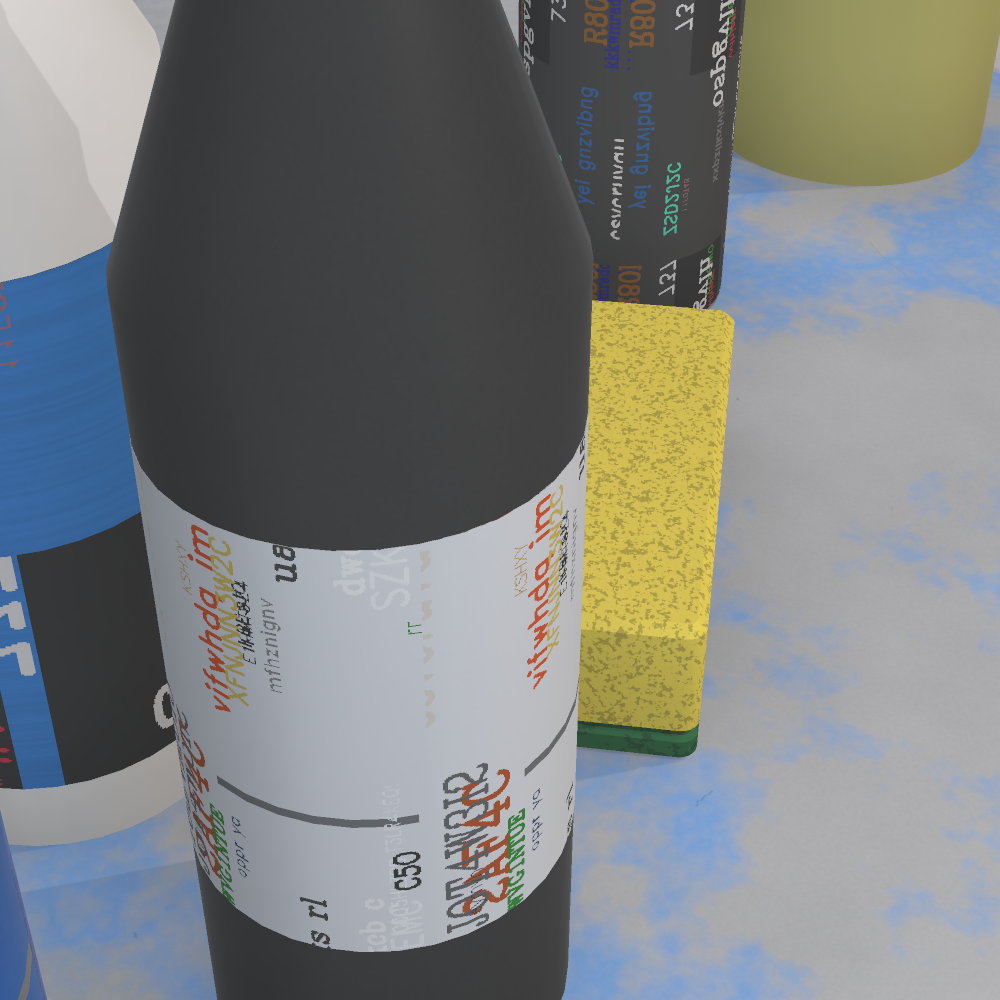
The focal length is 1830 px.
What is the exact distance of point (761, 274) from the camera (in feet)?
1.60

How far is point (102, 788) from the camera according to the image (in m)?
0.33

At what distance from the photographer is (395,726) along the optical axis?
236mm

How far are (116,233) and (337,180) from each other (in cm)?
3.7

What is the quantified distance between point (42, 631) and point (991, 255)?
0.978 ft

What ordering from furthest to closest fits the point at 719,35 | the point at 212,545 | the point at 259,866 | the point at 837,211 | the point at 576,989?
1. the point at 837,211
2. the point at 719,35
3. the point at 576,989
4. the point at 259,866
5. the point at 212,545

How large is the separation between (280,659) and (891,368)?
260 mm

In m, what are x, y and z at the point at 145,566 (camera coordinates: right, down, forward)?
(-0.059, 0.011, 0.306)

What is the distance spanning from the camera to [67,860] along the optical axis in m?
0.33

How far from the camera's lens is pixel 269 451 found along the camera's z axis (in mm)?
210

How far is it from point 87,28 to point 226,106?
7.3cm

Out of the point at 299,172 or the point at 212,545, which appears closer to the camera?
the point at 299,172

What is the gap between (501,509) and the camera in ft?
0.73

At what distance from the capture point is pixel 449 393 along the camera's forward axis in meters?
0.21

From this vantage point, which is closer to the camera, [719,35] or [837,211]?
[719,35]

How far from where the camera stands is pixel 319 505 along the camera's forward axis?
0.21 meters

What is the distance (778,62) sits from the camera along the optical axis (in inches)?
20.22

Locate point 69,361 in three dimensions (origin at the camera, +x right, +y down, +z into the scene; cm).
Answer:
(-6.4, -2.1, 27.4)

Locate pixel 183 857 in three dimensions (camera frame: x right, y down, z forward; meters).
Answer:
(-0.057, 0.064, 0.329)

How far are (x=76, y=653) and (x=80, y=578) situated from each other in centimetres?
1.6

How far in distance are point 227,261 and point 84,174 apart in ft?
0.23

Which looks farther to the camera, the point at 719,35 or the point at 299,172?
the point at 719,35

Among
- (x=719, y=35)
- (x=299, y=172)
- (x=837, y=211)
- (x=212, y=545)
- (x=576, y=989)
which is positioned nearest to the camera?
(x=299, y=172)
